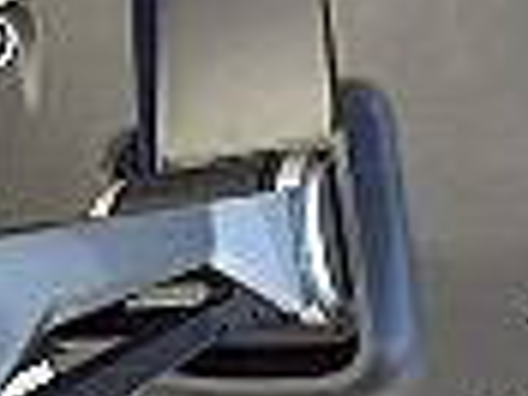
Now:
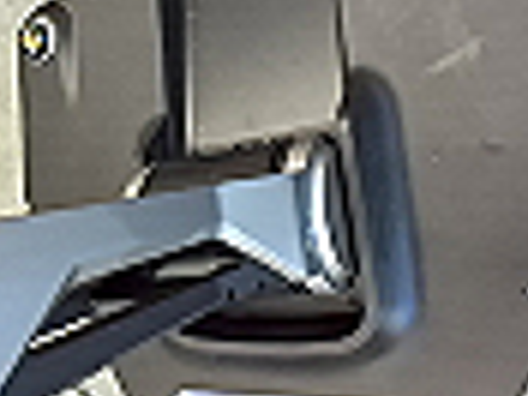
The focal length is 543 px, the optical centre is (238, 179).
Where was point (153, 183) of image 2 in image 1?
[123, 202]
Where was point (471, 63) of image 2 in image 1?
[470, 76]
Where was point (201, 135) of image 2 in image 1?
[173, 147]
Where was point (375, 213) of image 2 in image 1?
[369, 235]
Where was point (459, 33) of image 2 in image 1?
[457, 44]
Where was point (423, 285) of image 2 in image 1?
[421, 314]
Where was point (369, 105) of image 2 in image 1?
[362, 118]
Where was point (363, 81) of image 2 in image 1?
[355, 93]
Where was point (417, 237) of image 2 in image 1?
[414, 262]
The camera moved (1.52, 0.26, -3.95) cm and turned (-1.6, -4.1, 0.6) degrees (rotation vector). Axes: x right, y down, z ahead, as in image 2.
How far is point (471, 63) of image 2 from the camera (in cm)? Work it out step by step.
Match in image 1: (470, 76)
Lens distortion: small
Corrected for the turn = (470, 76) rotated by (1.6, 4.1, -0.6) degrees = (518, 54)
Disparity in x = 518 - 471 = 47 px
Pixels from centre = 518 - 238 = 280 px
Depth = (focal length * move right - pixels from centre * move ahead) / disparity = (543 * 1.52 - 280 * (-3.95)) / 47 = (825.36 - (-1106)) / 47 = 1931.36 / 47 = 41.1 cm
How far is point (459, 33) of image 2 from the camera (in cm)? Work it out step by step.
Match in image 1: (457, 44)
Lens distortion: small
Corrected for the turn = (457, 44) rotated by (1.6, 4.1, -0.6) degrees = (504, 21)
Disparity in x = 504 - 459 = 45 px
Pixels from centre = 504 - 238 = 266 px
Depth = (focal length * move right - pixels from centre * move ahead) / disparity = (543 * 1.52 - 266 * (-3.95)) / 45 = (825.36 - (-1050.7)) / 45 = 1876.06 / 45 = 41.7 cm
